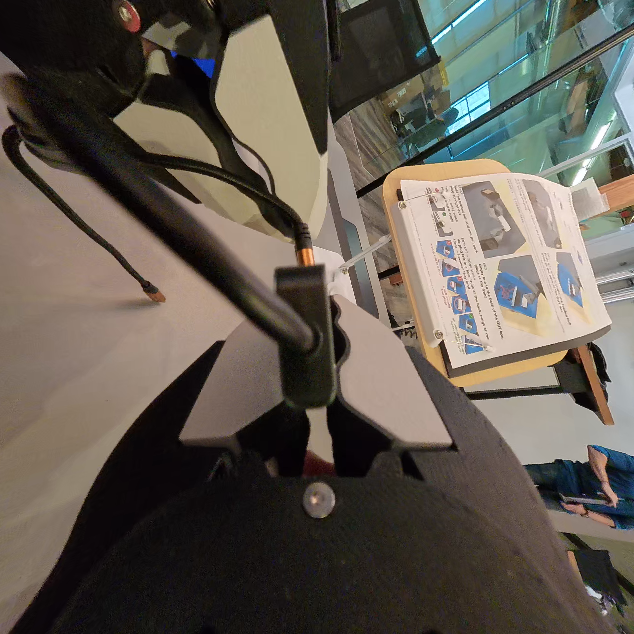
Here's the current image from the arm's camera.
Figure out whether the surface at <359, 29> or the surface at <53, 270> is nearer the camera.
The surface at <53, 270>
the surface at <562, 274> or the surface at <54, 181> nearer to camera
The surface at <54, 181>
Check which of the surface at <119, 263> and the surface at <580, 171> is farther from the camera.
The surface at <580, 171>
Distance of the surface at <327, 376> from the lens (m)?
Approx. 0.062 m
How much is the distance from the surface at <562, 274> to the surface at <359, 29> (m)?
Approx. 1.311 m
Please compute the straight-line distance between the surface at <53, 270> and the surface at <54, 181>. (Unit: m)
Approx. 0.076 m
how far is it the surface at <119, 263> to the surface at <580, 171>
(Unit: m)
Approx. 5.933 m
